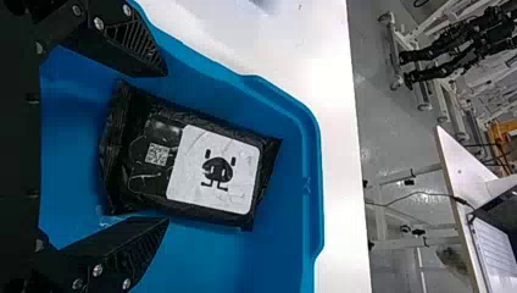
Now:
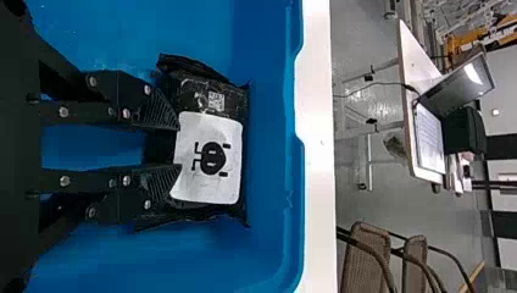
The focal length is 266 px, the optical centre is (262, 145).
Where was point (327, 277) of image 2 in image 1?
out of view
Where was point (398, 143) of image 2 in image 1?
[455, 256]
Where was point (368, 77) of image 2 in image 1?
[409, 181]
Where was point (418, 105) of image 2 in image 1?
[475, 220]
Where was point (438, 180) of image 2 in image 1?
out of view
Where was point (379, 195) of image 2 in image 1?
out of view
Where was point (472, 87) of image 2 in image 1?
out of view
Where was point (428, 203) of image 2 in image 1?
out of view
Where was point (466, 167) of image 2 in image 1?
out of view
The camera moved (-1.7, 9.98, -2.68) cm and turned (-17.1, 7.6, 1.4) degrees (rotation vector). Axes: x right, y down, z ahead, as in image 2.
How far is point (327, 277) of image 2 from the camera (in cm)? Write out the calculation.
In image 1: out of view, so can't triangulate
Depth by eye ≈ 36.6 cm
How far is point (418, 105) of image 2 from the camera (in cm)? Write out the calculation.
In image 1: (475, 220)
Lens distortion: small
Corrected for the turn = (475, 220) rotated by (17.1, -7.6, -1.4) degrees = (417, 132)
Parallax in y = 132 - 105 = 27 px
Pixels from centre = 132 - 145 = -13 px
Depth = (focal length * move down - pixels from centre * move ahead) / parallax = (266 * 9.98 - (-13) * (-2.68)) / 27 = (2654.68 - 34.84) / 27 = 2619.84 / 27 = 97.0 cm
